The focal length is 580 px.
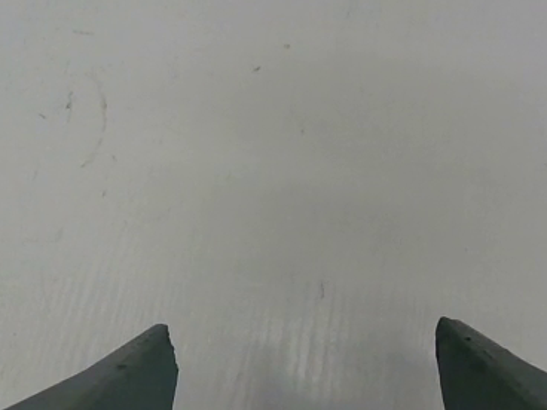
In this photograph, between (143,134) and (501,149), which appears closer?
(501,149)

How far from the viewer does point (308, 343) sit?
0.22m

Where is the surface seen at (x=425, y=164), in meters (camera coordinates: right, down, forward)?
(0.062, -0.016, 0.236)

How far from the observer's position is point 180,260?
0.788 ft

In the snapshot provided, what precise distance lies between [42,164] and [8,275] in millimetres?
51

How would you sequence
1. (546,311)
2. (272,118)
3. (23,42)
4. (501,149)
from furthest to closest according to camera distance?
(23,42) > (272,118) > (501,149) > (546,311)

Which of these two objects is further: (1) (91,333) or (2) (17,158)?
(2) (17,158)

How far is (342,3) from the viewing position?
0.869ft

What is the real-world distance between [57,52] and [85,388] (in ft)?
0.71

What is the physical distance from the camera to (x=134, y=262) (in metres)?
0.24

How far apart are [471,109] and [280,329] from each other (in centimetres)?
12.0

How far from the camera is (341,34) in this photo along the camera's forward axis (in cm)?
26.0

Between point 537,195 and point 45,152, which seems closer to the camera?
point 537,195

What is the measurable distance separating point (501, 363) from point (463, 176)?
0.14 meters

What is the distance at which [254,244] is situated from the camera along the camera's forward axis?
23.7 cm

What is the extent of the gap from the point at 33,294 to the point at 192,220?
0.242ft

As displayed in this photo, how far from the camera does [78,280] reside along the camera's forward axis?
0.803ft

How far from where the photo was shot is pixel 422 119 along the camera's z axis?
242 millimetres

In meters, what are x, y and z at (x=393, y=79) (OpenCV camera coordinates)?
(0.051, -0.053, 0.250)

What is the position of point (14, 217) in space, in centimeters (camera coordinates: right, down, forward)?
(-11.2, 0.6, 25.8)

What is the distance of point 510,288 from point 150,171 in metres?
0.15

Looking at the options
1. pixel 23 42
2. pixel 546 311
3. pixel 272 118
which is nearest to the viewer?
pixel 546 311

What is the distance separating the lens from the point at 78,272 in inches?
9.67
